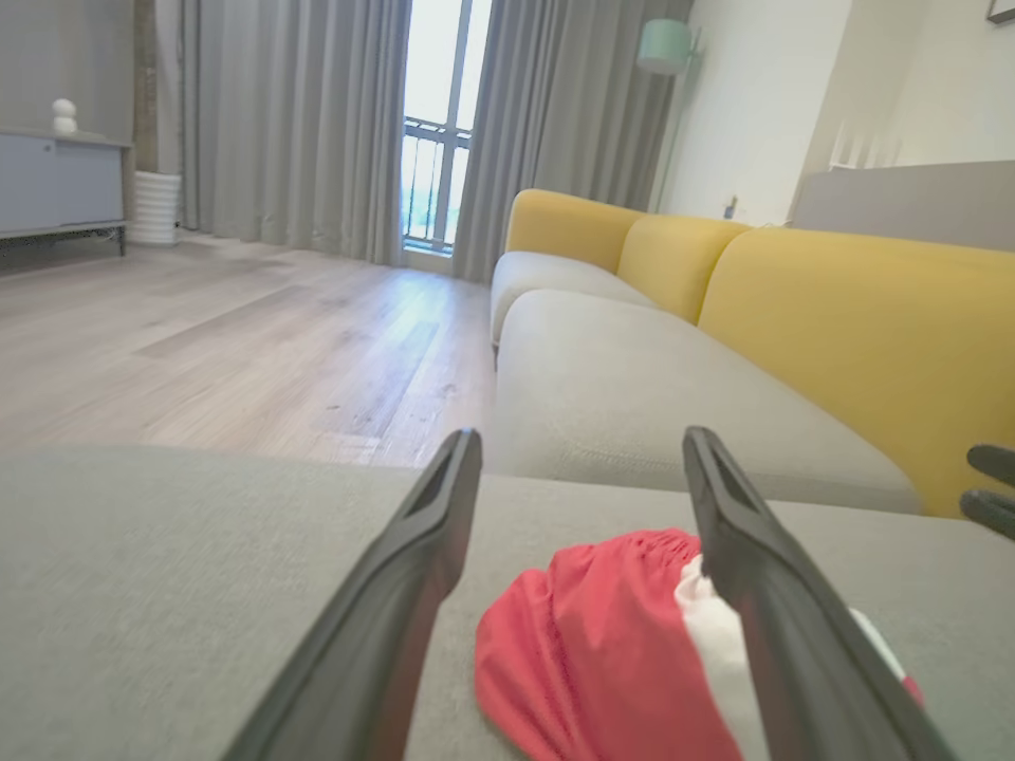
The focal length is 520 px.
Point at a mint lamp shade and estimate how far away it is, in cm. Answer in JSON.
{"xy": [665, 43], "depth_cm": 277.9}
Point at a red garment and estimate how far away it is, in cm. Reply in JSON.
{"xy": [590, 674], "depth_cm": 19.3}
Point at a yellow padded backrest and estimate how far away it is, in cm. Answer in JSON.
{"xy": [961, 347], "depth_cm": 74.7}
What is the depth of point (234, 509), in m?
0.32
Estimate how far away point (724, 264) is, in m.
1.59
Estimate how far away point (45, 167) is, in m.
1.75
